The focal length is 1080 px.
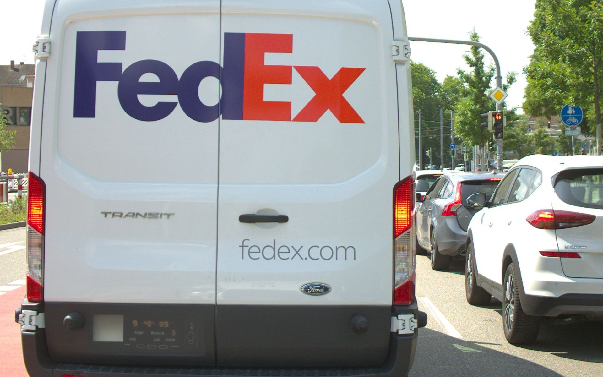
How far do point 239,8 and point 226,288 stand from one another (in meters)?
1.35

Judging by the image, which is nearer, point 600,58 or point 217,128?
point 217,128

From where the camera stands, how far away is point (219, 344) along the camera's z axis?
510 centimetres

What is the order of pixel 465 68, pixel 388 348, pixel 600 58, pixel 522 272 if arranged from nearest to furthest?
pixel 388 348, pixel 522 272, pixel 600 58, pixel 465 68

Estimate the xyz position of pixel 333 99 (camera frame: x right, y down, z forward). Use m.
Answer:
(0.17, -0.41, 5.21)

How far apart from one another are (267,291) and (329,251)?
0.36 meters

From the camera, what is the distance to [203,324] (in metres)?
5.11

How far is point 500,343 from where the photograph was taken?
946 centimetres

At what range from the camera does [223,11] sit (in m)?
5.22

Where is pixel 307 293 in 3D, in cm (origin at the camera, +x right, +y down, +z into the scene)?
(4, 51, 511)

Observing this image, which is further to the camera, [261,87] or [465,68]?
[465,68]

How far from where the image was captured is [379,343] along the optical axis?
512 centimetres

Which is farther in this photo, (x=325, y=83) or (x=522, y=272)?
(x=522, y=272)

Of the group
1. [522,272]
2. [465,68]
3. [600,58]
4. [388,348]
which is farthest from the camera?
[465,68]

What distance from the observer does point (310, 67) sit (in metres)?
5.24

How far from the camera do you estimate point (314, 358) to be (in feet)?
16.7

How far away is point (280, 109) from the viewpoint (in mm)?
5242

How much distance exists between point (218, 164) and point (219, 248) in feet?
1.38

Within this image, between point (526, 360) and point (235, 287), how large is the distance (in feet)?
14.1

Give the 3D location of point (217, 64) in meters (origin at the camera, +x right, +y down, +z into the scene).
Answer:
(-0.40, -0.58, 5.24)

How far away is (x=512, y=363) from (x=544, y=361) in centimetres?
32

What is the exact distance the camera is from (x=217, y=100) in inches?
206

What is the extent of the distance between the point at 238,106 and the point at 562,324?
494 centimetres
